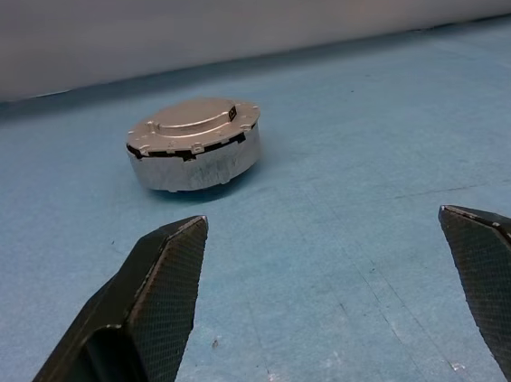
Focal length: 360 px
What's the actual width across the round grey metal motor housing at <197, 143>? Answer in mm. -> 85
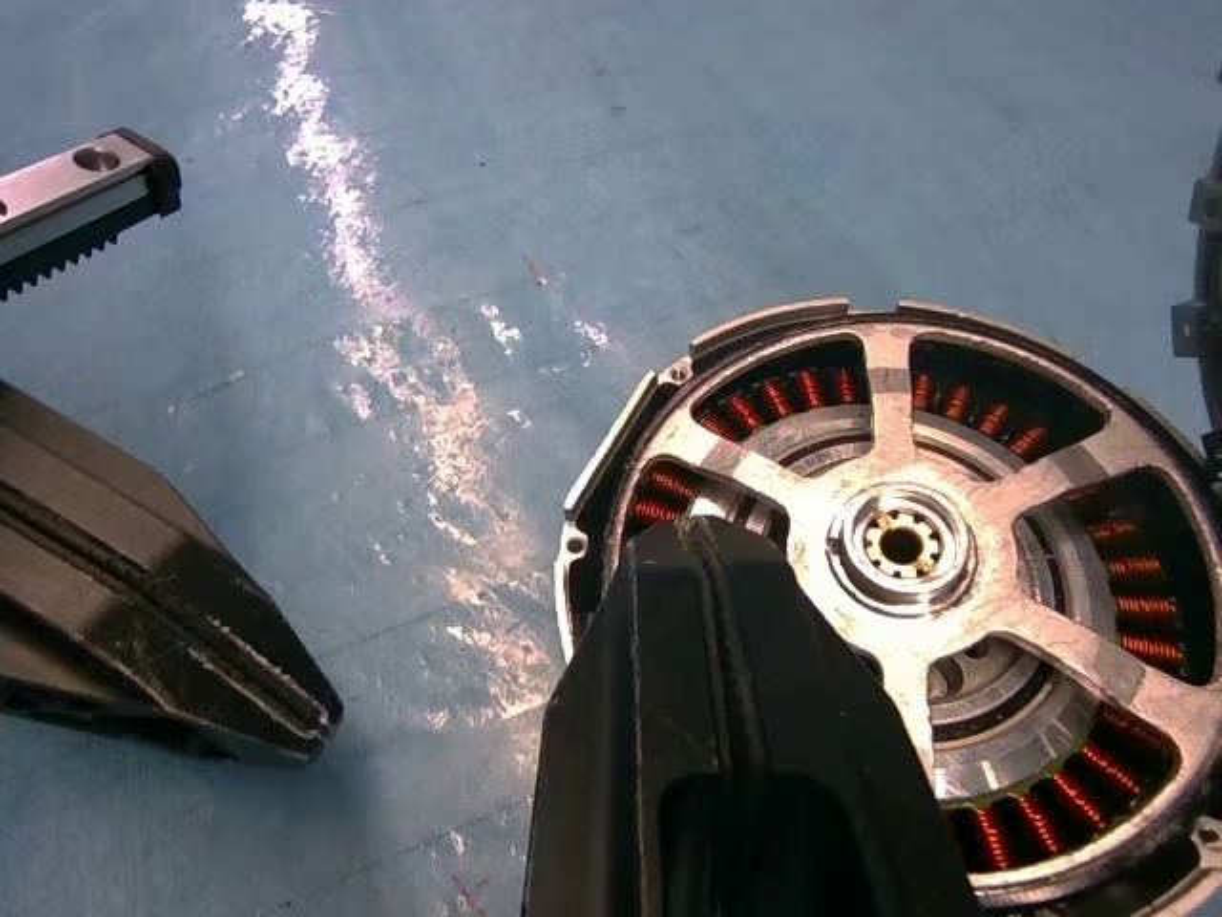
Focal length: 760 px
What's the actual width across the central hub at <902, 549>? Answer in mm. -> 20
